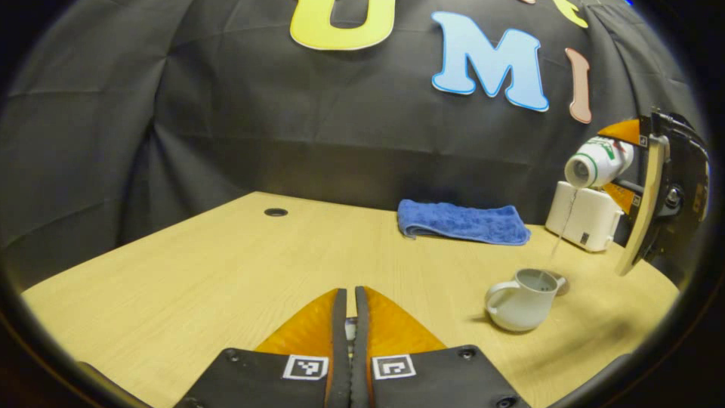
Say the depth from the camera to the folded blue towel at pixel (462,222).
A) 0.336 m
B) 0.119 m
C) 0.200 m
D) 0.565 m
D)
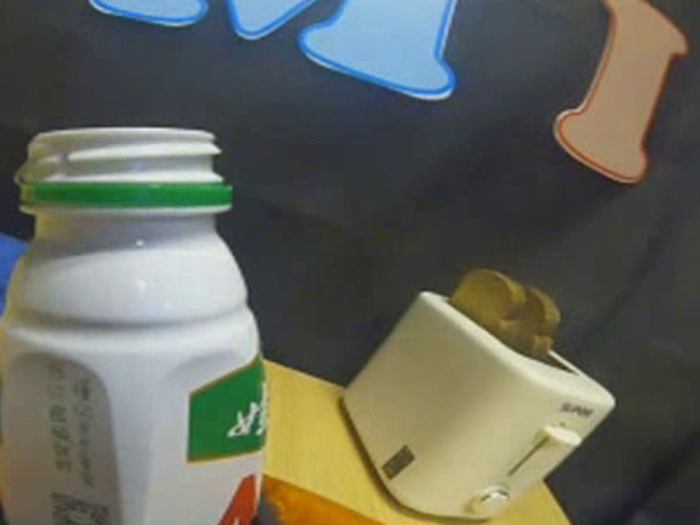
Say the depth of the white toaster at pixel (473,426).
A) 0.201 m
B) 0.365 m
B)
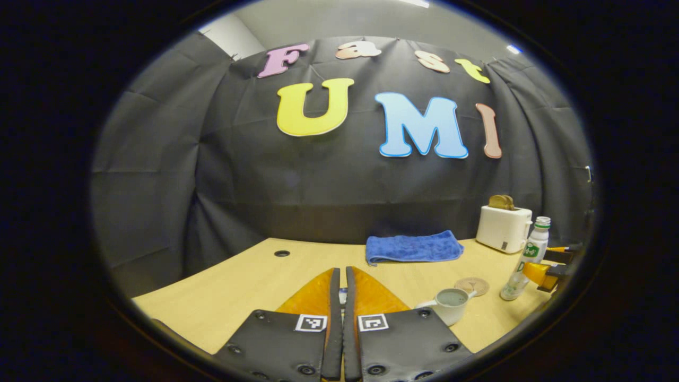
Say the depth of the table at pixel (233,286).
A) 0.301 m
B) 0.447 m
A)
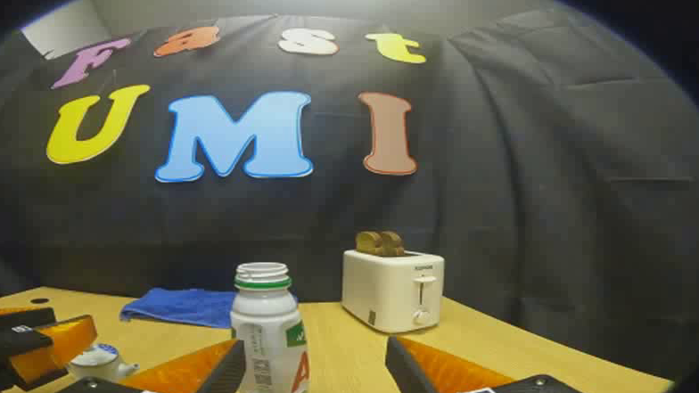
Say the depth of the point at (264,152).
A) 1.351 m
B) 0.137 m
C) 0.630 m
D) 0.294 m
C)
